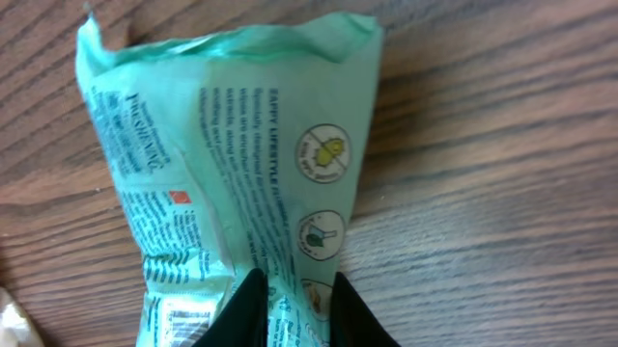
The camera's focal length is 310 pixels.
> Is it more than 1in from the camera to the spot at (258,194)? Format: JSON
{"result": true}
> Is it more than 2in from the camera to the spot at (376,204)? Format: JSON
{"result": true}
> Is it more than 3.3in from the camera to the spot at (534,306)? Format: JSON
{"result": true}
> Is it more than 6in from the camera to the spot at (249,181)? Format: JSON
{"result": false}
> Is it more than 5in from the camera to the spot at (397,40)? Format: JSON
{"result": false}
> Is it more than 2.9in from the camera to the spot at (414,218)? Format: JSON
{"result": true}
